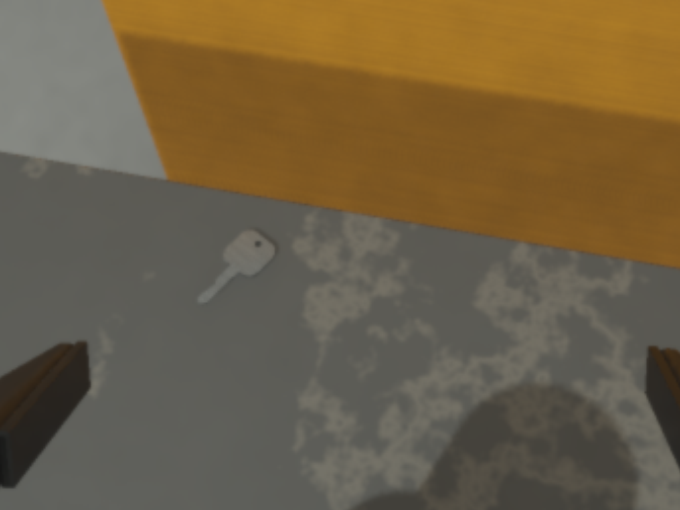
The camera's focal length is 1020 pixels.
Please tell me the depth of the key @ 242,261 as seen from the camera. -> 56 centimeters.
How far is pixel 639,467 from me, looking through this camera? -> 50 centimeters.
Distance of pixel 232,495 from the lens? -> 51 centimeters.
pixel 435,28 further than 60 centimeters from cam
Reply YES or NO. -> YES.
